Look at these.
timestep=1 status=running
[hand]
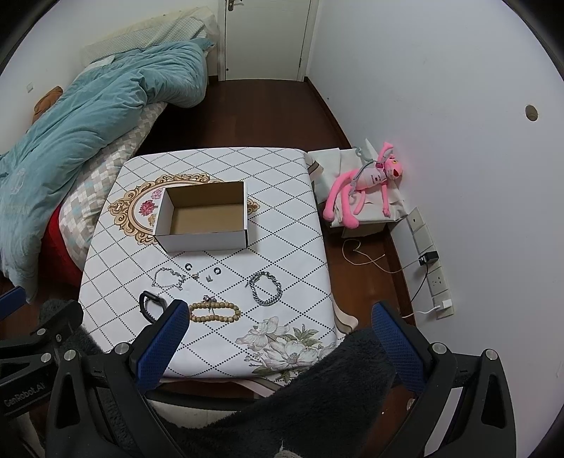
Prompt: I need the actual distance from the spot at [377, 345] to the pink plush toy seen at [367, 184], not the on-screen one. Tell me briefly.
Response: approx 71.6 centimetres

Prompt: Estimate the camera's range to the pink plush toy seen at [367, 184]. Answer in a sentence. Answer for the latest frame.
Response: That's 85.1 centimetres.

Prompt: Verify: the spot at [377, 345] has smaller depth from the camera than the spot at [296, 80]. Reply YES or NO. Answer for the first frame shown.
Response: YES

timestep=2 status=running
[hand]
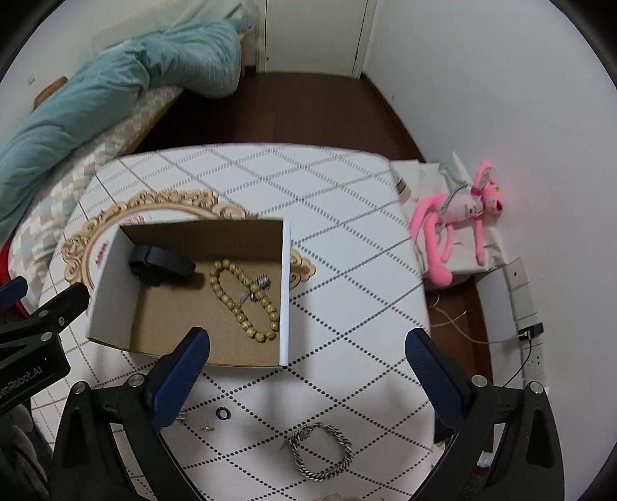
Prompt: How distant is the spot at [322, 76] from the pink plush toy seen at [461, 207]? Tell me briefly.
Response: Close to 180.1 centimetres.

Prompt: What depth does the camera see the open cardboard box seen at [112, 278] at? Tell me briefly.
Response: 17.1 centimetres or so.

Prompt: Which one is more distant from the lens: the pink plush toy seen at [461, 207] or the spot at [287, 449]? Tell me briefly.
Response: the pink plush toy seen at [461, 207]

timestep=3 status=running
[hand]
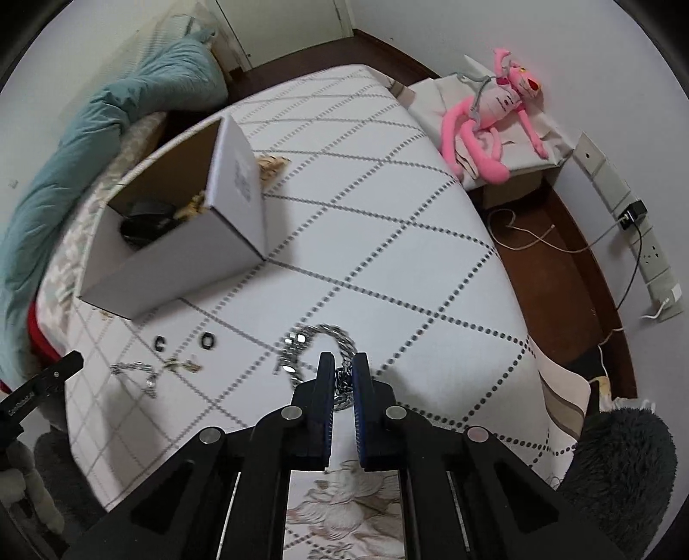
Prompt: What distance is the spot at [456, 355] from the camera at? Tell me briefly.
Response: 14.0 centimetres from the camera.

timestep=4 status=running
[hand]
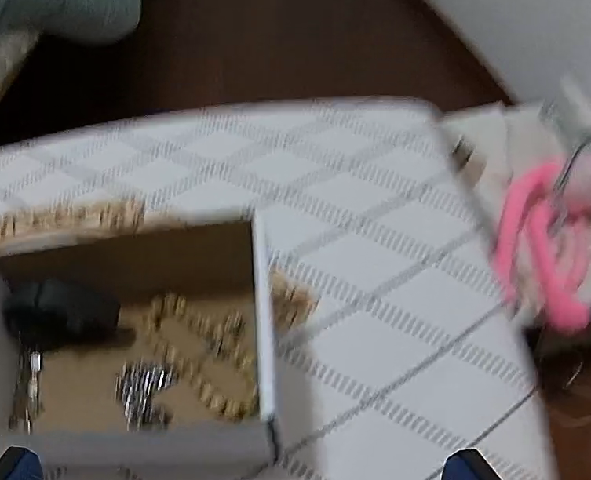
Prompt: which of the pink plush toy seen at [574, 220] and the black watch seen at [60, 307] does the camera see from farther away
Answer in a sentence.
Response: The pink plush toy is farther.

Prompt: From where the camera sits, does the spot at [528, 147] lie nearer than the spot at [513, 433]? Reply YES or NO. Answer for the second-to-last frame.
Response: NO

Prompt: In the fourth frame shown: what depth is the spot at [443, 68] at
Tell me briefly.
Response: About 136.1 centimetres from the camera.

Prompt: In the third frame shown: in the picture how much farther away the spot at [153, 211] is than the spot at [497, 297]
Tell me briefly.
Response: Estimated 5.7 centimetres.

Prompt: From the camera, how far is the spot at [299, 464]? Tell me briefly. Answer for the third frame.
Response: Depth: 6.2 centimetres.

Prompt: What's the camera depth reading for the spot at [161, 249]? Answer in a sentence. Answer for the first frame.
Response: I'd estimate 40.8 centimetres.

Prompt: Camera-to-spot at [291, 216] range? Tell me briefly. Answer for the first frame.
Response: Around 48.0 centimetres.

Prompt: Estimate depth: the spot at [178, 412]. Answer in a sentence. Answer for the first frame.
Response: That's 26.8 centimetres.

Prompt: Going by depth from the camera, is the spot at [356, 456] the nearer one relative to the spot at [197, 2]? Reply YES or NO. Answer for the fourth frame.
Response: YES

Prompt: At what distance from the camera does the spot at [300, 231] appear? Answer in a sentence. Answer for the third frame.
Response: The camera is 19.3 centimetres from the spot at [300, 231].

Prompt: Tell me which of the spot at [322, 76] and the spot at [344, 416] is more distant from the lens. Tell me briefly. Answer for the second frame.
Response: the spot at [322, 76]

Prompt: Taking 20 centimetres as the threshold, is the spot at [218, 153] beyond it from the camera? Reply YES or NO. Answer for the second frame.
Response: YES

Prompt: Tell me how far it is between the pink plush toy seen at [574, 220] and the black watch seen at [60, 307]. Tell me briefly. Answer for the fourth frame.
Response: Somewhere around 72.7 centimetres.

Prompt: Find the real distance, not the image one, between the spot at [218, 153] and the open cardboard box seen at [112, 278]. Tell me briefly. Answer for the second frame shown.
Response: Approximately 25.4 centimetres.

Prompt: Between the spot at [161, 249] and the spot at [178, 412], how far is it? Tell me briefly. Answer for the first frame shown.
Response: Just about 33.2 centimetres.

